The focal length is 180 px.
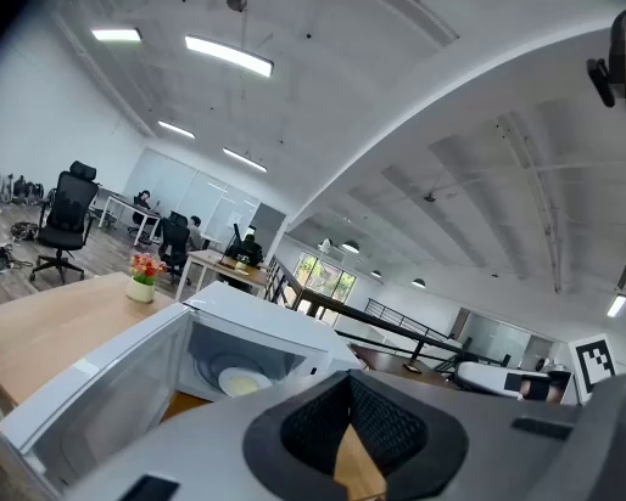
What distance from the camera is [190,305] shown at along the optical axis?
342mm

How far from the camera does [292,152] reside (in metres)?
3.93

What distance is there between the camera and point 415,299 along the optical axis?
5.25 metres

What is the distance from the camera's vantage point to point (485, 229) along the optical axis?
2.74 meters

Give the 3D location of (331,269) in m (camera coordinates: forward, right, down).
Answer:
(5.474, 0.559, 0.563)

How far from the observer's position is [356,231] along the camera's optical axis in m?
5.91

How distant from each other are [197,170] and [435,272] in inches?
298.18

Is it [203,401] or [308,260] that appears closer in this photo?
[203,401]

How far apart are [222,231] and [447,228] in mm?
5441

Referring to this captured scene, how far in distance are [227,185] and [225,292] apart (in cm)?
503.6

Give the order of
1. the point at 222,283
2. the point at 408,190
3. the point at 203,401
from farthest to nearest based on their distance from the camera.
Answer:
1. the point at 408,190
2. the point at 222,283
3. the point at 203,401

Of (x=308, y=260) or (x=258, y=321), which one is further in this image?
(x=308, y=260)

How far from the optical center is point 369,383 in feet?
0.25

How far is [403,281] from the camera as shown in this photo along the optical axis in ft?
18.13

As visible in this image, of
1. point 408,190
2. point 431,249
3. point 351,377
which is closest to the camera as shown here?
point 351,377

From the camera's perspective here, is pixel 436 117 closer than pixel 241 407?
No

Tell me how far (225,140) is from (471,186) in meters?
5.32

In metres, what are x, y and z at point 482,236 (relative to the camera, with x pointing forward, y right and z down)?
(2.948, 3.544, -0.427)

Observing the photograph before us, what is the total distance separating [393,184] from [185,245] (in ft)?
12.00

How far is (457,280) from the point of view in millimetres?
4513

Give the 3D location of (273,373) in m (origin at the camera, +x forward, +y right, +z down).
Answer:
(0.525, -0.143, 0.399)

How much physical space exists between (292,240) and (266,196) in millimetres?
1483

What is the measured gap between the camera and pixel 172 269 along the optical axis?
2696 millimetres
